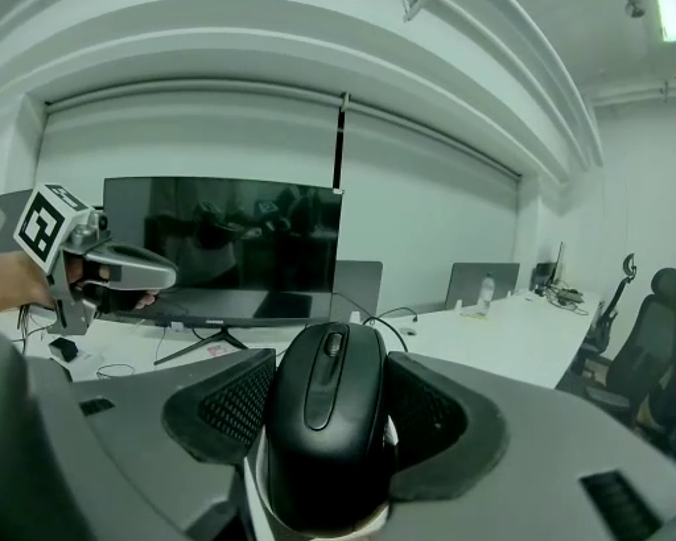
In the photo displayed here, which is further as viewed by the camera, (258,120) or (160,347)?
(258,120)

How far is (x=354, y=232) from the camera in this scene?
99.5 cm

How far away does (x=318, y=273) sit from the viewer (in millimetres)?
520

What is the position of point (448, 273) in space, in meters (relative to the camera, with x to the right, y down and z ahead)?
(0.748, 0.028, 1.272)

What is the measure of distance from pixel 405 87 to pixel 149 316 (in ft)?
4.343

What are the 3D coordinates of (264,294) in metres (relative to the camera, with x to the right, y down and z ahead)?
(-0.186, 0.064, 0.490)

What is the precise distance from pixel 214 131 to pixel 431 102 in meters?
1.063

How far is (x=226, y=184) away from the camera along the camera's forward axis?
39.7 centimetres

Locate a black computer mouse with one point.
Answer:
(330, 433)

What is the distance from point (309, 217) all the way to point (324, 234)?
5.7 centimetres

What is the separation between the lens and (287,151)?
0.815m

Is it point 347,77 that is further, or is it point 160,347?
point 347,77

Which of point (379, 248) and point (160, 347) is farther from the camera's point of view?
point (379, 248)

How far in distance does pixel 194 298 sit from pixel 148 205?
257 millimetres

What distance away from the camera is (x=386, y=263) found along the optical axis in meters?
1.088

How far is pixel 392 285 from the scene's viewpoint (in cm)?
113.0

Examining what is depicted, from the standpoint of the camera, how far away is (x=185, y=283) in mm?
419

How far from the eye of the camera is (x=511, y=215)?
1.456 m
